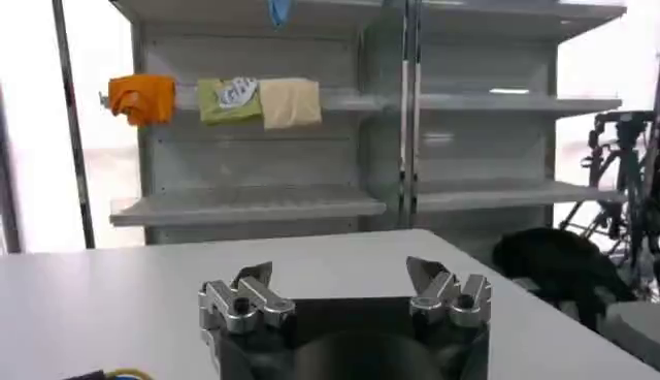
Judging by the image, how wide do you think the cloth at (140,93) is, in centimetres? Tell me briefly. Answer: Something like 18.4cm.
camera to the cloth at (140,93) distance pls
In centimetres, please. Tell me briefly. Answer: The camera is 101.7cm from the cloth at (140,93).
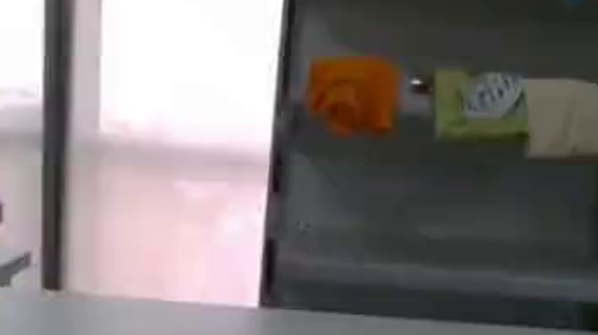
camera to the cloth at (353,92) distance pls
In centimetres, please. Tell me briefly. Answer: The camera is 111.8cm from the cloth at (353,92).
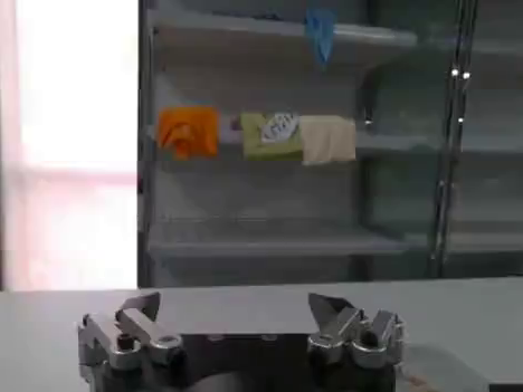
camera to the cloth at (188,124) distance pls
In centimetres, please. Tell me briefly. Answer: The camera is 111.1cm from the cloth at (188,124).
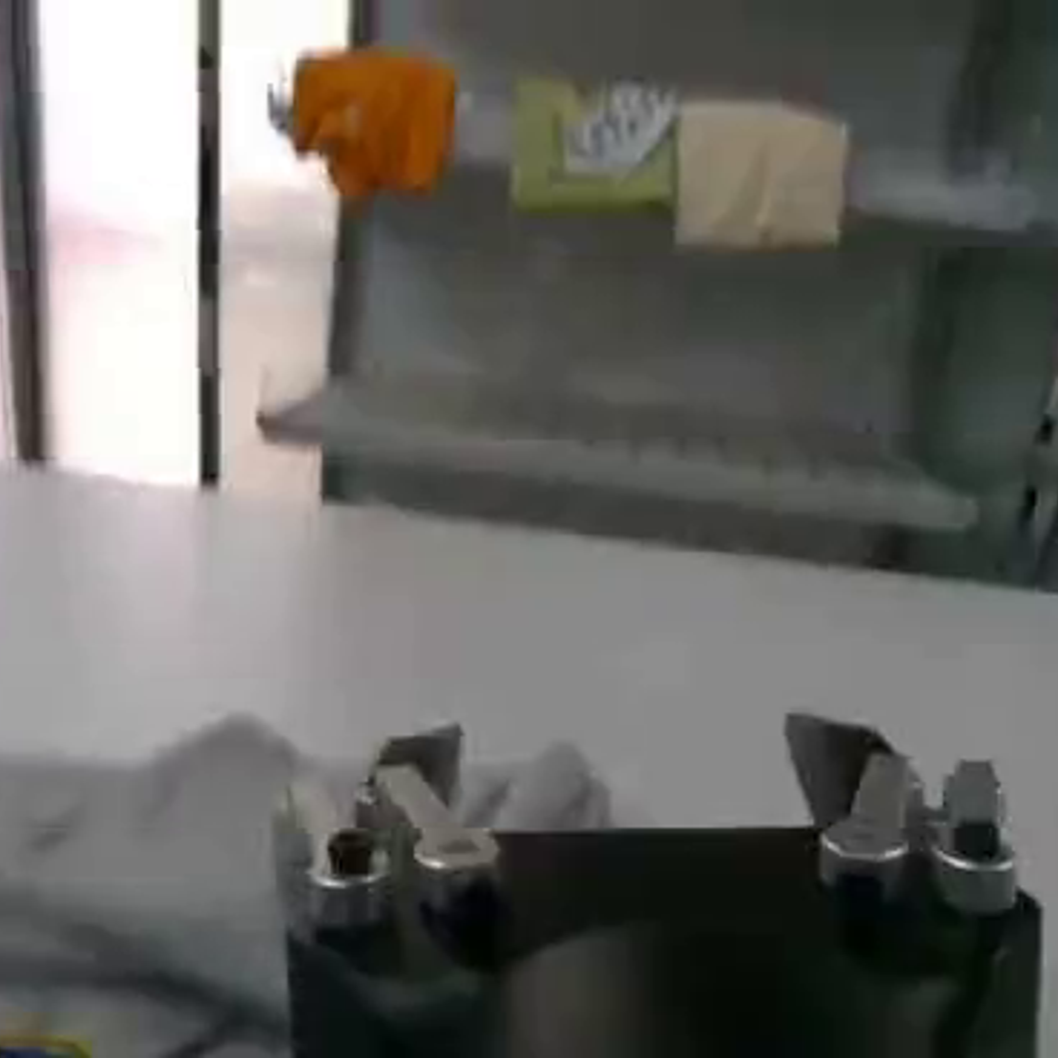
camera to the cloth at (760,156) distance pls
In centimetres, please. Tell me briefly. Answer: The camera is 107.8cm from the cloth at (760,156).
